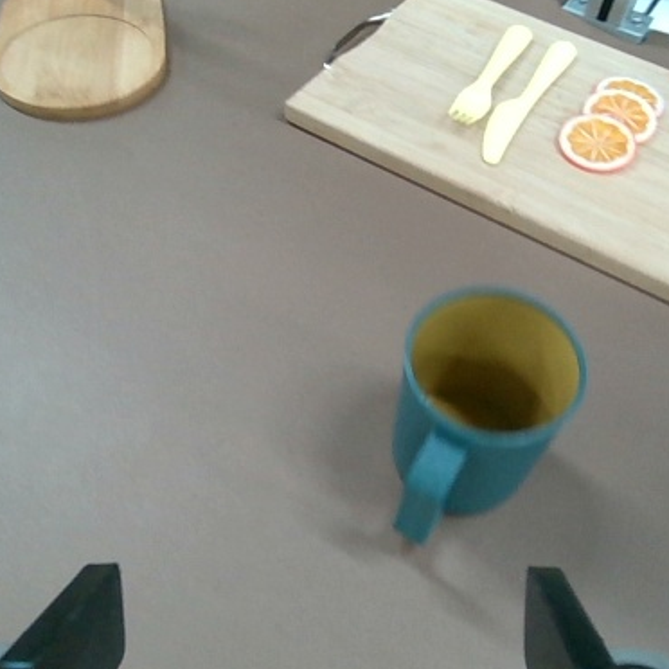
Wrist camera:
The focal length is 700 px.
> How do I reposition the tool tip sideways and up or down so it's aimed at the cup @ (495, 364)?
7.9 centimeters to the right, 3.3 centimeters up
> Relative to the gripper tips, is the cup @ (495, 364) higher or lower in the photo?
higher
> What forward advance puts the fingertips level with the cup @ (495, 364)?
21.4 centimeters
